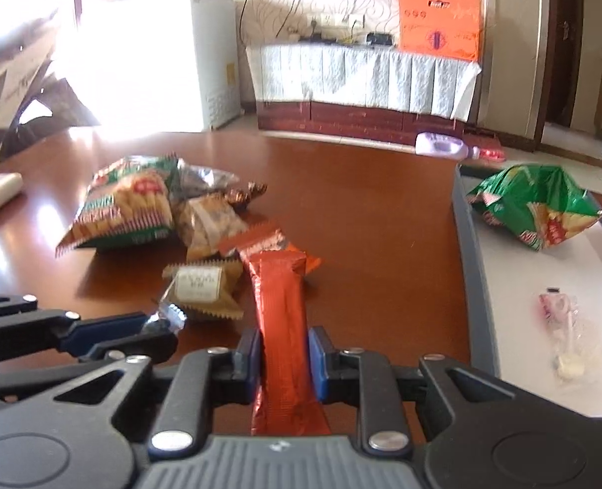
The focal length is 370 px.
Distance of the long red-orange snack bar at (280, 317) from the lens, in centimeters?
13.3 centimeters

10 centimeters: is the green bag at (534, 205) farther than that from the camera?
Yes

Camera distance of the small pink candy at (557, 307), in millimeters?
233 millimeters

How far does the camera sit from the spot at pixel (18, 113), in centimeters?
93.4 centimeters

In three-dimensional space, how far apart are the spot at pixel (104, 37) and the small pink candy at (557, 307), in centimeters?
256.8 centimeters

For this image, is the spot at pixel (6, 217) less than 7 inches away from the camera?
No

